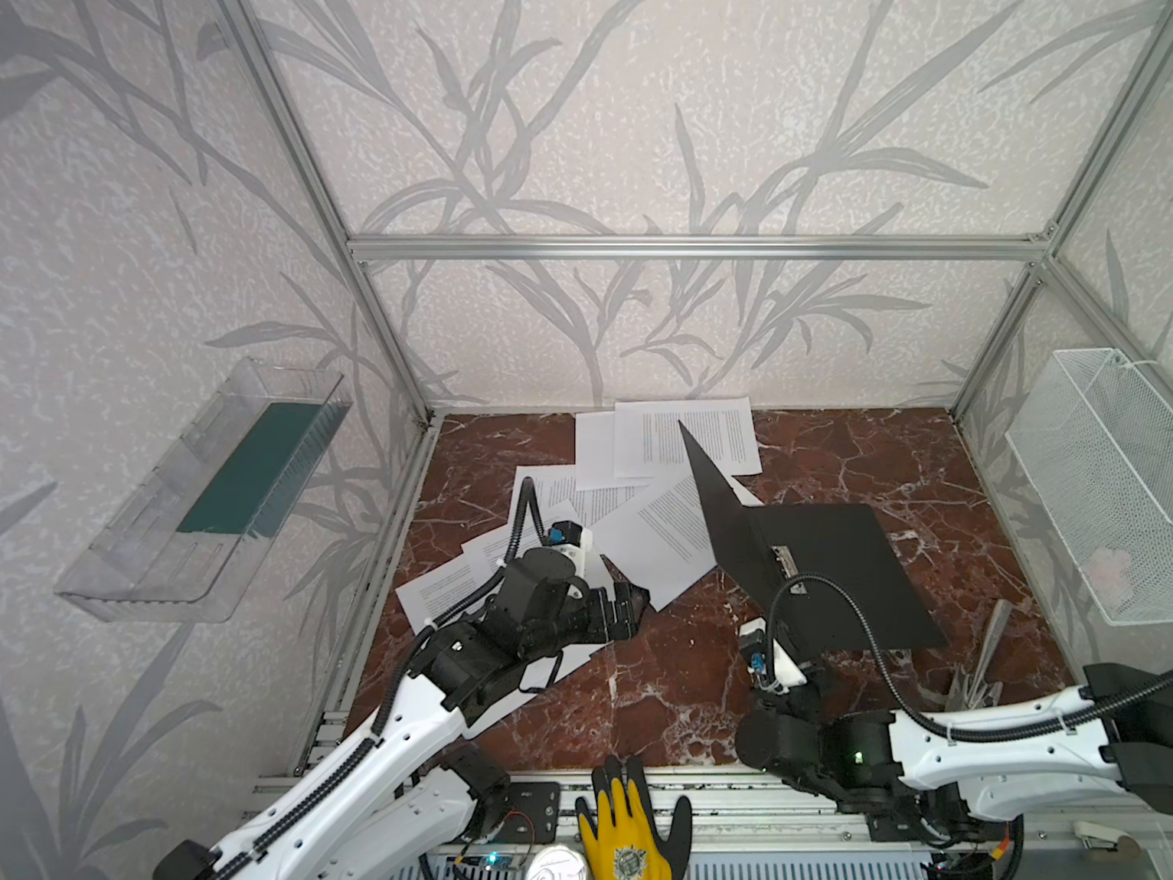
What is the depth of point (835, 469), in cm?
115.2
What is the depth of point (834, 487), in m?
1.11
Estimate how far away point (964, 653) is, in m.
0.90
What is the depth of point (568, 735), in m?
0.82
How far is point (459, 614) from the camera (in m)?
0.58
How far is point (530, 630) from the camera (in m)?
0.59
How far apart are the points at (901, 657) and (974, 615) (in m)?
0.16
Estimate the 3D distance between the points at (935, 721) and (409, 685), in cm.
49.0
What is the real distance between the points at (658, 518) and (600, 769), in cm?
43.2
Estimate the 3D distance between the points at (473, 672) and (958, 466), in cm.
102.6
